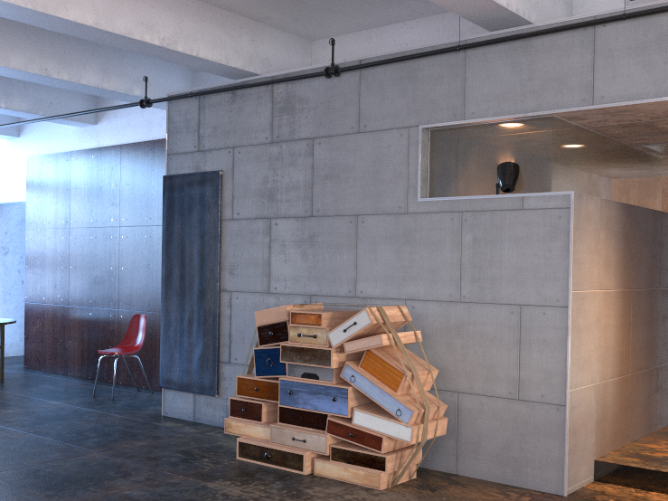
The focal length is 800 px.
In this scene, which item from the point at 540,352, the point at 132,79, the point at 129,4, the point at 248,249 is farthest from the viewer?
the point at 132,79

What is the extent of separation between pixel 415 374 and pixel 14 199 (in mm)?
8617

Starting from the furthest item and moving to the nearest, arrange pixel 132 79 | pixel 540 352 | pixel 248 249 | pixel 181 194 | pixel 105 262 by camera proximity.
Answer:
pixel 105 262
pixel 132 79
pixel 181 194
pixel 248 249
pixel 540 352

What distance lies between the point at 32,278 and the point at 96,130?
253 cm

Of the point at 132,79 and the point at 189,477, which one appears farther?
the point at 132,79

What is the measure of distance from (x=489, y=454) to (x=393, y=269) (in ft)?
5.37

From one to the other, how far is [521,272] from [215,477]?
272cm

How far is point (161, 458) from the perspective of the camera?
21.2 feet

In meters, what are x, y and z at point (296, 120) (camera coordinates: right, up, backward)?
(-0.34, 1.17, -7.26)

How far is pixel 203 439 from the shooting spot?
7.17 metres

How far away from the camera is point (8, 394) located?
30.9 feet

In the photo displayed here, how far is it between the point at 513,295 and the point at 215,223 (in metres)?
3.21

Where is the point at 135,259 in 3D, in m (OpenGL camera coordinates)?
(-2.56, -0.11, -10.27)

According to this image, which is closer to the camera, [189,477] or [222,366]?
[189,477]

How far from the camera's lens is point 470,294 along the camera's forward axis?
6118 millimetres

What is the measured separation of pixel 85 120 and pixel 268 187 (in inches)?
175

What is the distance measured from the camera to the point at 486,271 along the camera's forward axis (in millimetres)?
6038

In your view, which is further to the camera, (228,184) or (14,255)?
(14,255)

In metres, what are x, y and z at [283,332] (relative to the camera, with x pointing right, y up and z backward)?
(-0.41, -0.66, -6.38)

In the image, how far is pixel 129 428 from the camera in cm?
762

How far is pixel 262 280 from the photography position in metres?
7.47

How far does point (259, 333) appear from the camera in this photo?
258 inches

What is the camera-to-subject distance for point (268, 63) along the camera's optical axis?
8021 mm
